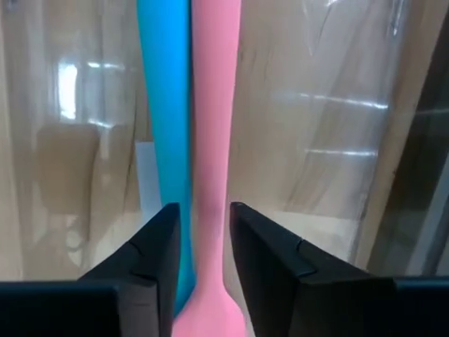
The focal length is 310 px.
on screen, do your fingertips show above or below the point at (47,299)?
above
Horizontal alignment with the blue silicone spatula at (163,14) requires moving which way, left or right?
left
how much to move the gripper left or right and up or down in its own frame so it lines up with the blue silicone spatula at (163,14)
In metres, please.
0.017 to the left, 0.068 up
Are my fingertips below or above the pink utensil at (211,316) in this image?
above
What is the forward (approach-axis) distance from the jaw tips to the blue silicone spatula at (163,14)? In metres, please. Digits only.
0.015
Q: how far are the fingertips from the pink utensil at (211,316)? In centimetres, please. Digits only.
4.5
